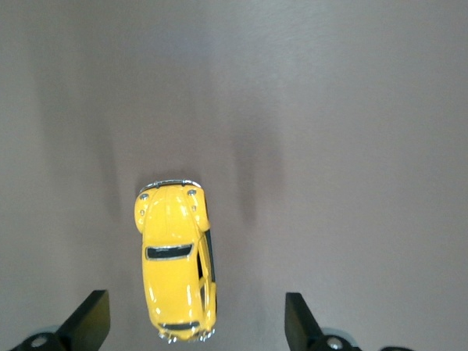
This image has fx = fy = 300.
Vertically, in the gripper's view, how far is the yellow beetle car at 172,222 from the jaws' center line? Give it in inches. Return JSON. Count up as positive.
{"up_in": 1.4}

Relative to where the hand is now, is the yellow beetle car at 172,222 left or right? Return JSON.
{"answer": "left"}

